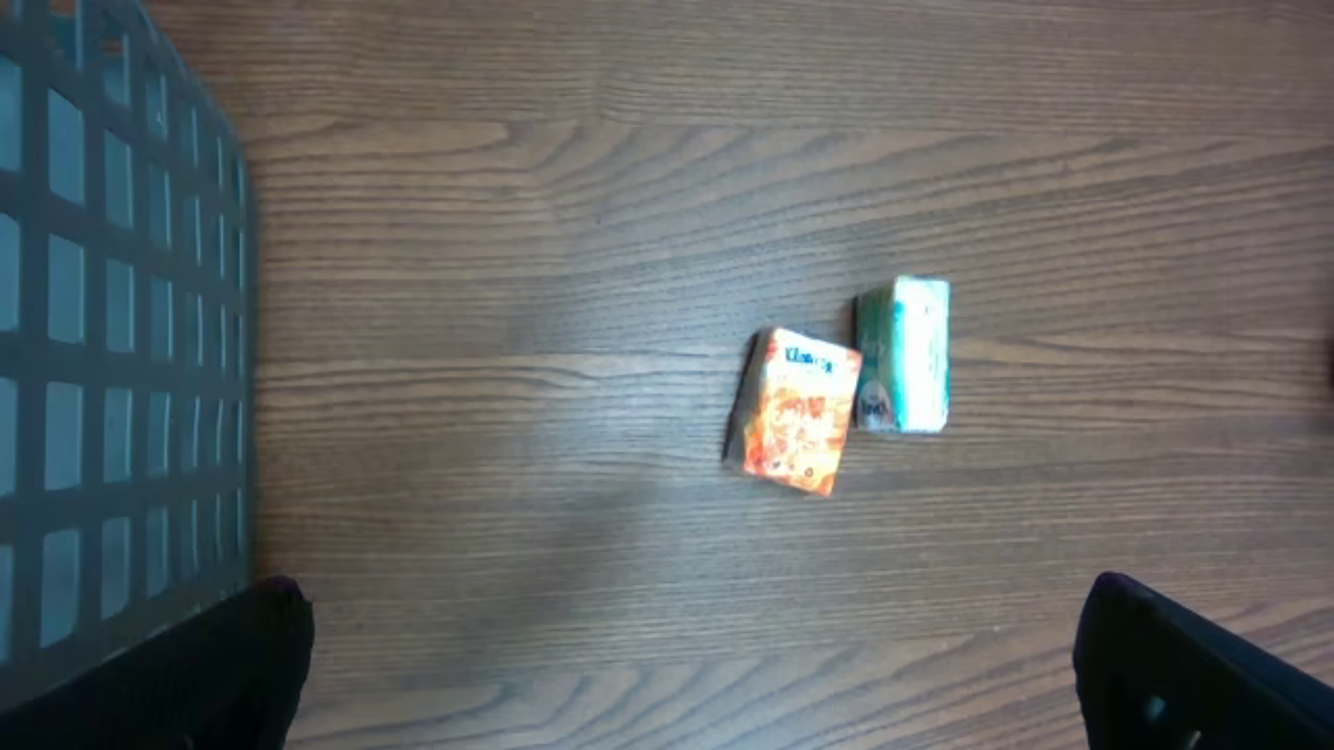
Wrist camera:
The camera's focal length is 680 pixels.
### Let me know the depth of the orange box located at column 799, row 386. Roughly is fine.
Roughly 336mm.

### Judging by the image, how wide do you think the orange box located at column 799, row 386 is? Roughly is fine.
Roughly 55mm.

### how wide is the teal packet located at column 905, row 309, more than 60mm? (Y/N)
N.

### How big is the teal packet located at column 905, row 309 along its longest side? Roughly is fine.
Roughly 74mm.

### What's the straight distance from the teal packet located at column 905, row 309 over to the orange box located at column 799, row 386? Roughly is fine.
Roughly 62mm.

